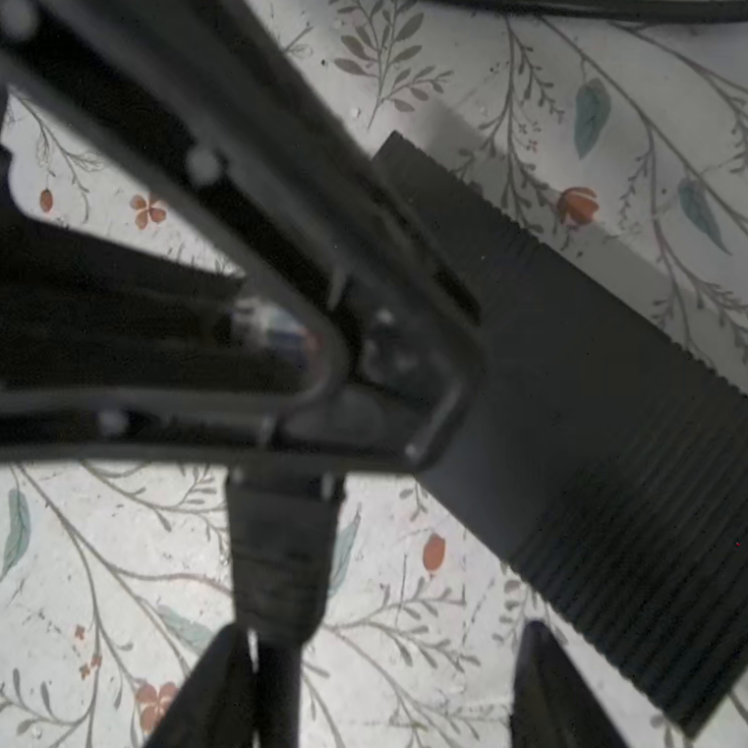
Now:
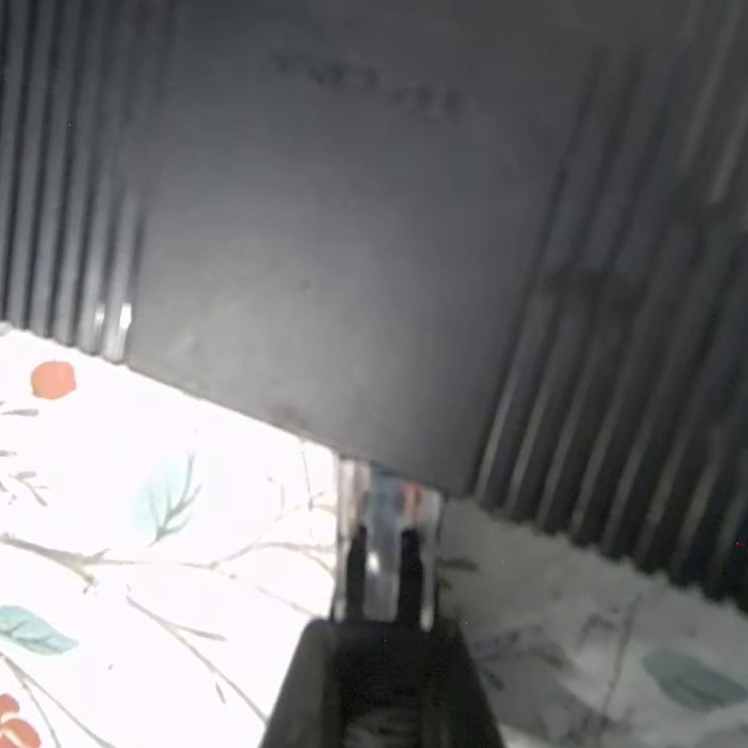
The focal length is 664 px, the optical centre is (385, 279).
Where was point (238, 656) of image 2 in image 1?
[331, 688]
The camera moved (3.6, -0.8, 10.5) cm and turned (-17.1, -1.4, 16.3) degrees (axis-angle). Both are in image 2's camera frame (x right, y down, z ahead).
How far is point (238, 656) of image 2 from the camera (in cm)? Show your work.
Same point in image 1: (331, 688)
Lens distortion: small, but non-square pixels can throw off triangulation
Depth ≈ 10.5 cm
